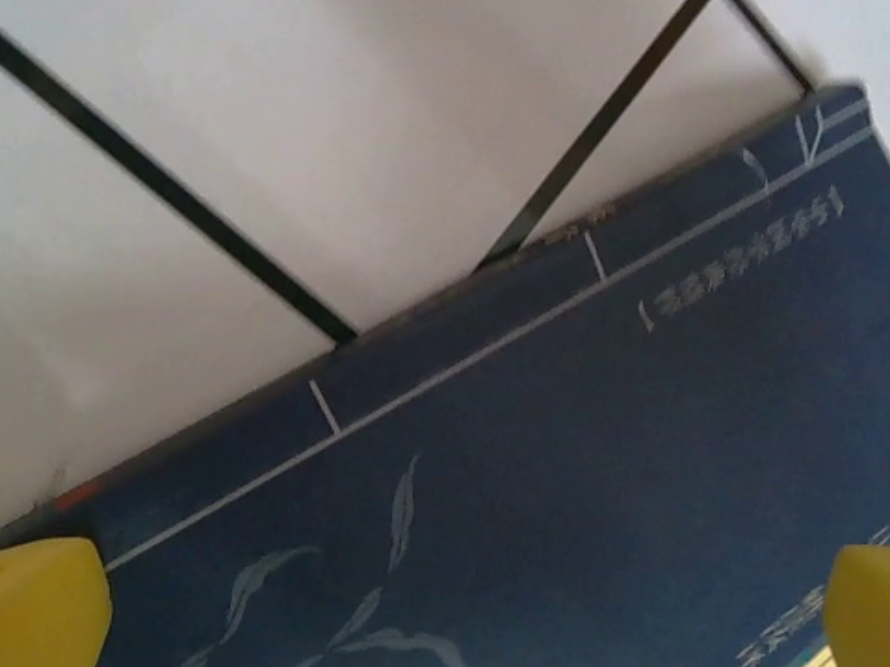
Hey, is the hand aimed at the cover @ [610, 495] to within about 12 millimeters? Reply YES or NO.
NO
